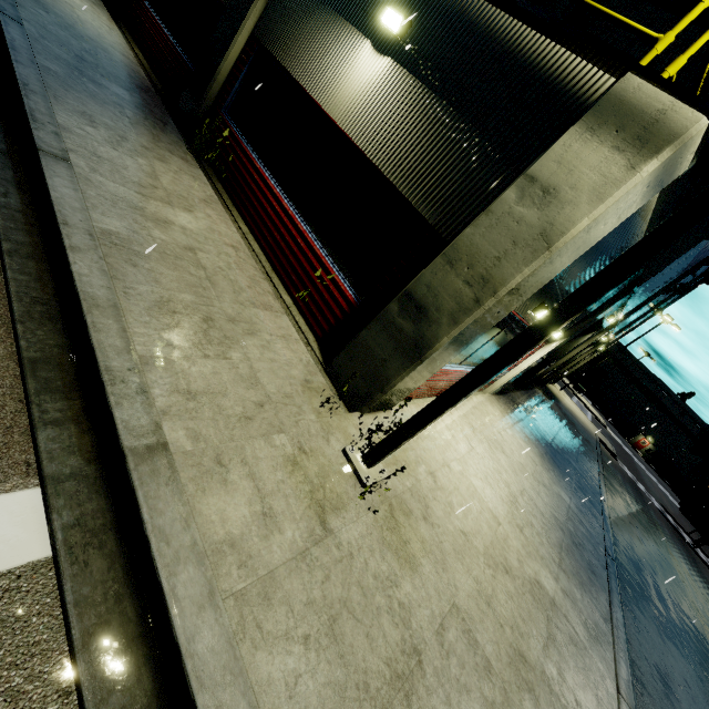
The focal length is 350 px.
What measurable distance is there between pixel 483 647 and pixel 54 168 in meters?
7.18

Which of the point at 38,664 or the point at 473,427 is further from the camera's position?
the point at 473,427

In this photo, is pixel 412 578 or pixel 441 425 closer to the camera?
pixel 412 578

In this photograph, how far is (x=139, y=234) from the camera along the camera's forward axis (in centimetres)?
441

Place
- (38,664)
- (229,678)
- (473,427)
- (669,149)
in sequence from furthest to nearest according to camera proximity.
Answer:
(473,427)
(669,149)
(229,678)
(38,664)

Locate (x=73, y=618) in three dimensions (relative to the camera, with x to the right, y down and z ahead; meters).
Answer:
(-1.58, 1.49, 2.00)

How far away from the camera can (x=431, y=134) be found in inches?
201

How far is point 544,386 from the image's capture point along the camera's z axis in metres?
26.1

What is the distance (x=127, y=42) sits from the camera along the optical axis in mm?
10273

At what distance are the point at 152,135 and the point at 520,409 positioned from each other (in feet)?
46.2

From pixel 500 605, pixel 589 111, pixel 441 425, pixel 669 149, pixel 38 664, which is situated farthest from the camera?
pixel 441 425

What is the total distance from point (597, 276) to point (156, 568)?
13.4 feet

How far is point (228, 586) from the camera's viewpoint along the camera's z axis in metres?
2.47

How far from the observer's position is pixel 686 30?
9.77 metres

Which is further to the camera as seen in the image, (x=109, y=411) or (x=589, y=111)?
(x=589, y=111)

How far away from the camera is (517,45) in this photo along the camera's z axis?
14.8 feet

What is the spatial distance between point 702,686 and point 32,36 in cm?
1928

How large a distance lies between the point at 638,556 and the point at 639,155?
14.7 metres

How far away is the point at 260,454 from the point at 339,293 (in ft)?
10.4

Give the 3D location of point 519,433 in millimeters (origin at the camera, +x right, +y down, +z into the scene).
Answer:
(5188, 2498, 11180)

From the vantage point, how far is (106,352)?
2990 mm

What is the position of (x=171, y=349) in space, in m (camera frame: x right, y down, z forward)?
(-1.83, -0.05, 3.54)

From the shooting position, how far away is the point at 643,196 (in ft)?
13.3
